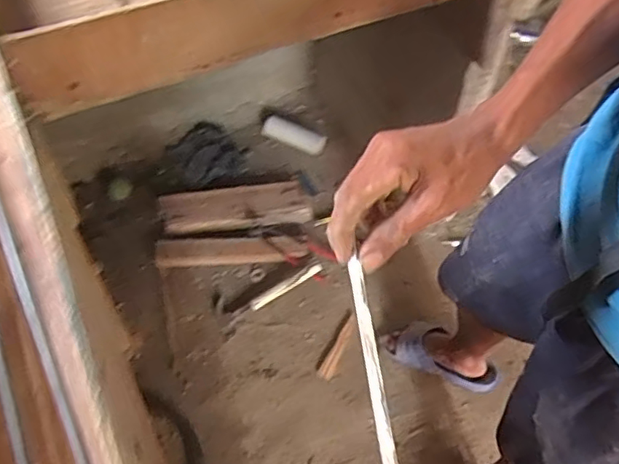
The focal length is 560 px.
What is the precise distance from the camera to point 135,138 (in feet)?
5.528

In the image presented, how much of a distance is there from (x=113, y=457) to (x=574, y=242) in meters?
0.418

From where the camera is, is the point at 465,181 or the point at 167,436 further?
the point at 167,436

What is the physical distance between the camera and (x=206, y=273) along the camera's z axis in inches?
57.95

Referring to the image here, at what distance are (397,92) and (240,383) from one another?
0.933 m

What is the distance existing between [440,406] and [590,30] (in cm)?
102.8

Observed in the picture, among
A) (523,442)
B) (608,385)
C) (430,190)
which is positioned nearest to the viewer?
(430,190)

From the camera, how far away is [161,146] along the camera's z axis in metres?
1.736

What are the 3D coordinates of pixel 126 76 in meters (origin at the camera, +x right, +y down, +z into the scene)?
(-0.236, -0.200, 0.723)

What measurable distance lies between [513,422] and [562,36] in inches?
20.18

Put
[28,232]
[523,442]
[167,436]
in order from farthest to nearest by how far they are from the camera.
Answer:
[167,436]
[523,442]
[28,232]

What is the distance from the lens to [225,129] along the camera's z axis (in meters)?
1.733

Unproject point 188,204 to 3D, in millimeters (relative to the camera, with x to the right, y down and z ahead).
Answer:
(-328, -76, 1531)

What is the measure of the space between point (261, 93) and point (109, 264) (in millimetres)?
716

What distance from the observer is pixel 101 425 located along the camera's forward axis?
0.978 ft

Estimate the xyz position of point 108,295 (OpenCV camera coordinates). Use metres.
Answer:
(-0.506, 0.161, 1.416)

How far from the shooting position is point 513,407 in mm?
722

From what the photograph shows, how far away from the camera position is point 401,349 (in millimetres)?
1290

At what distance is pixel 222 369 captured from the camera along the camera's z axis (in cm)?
131.5

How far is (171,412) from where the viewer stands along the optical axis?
1.250m

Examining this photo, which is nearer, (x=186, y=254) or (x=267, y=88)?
(x=186, y=254)

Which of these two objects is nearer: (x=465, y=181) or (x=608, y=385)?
(x=465, y=181)

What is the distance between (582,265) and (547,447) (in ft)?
0.839
